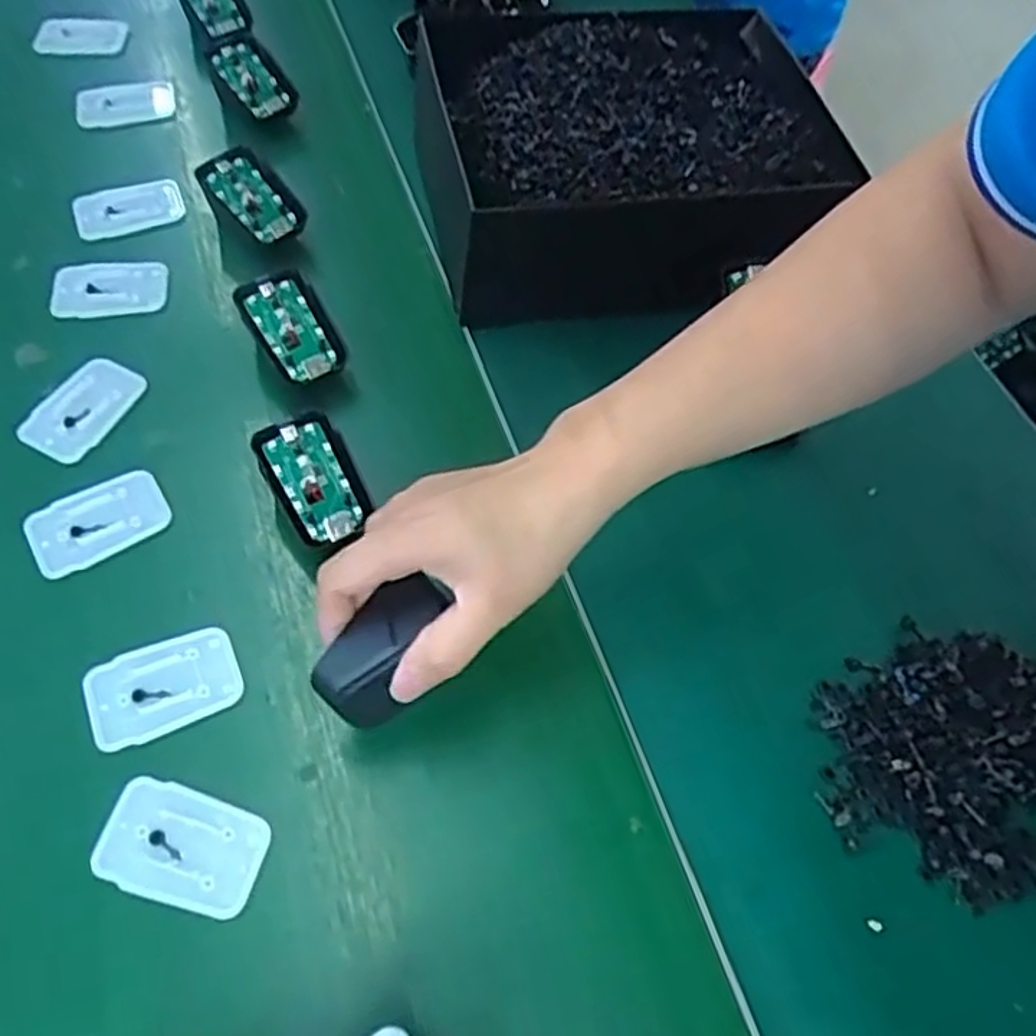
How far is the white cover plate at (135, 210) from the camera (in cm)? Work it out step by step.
Endpoints: (74, 221), (183, 200)
True size ≈ 7.5 cm
Size in pixels = √((183 − 74)² + (221 − 200)²) = 111 px
Focal length ≈ 880 px
Distance = focal length × true size ÷ size in pixels = 880 × 7.5 ÷ 111 = 59.5 cm
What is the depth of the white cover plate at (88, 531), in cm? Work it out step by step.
Endpoints: (31, 554), (163, 494)
True size ≈ 7.7 cm
Size in pixels = √((163 − 31)² + (554 − 494)²) = 145 px
Distance = focal length × true size ÷ size in pixels = 880 × 7.7 ÷ 145 = 46.7 cm
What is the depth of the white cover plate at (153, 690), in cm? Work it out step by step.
Endpoints: (87, 713), (238, 663)
True size ≈ 7.6 cm
Size in pixels = √((238 − 87)² + (713 − 663)²) = 159 px
Distance = focal length × true size ÷ size in pixels = 880 × 7.6 ÷ 159 = 42.1 cm
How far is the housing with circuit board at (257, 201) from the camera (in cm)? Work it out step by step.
Endpoints: (213, 157), (297, 234)
True size ≈ 7.4 cm
Size in pixels = √((297 − 213)² + (234 − 157)²) = 114 px
Distance = focal length × true size ÷ size in pixels = 880 × 7.4 ÷ 114 = 57.1 cm
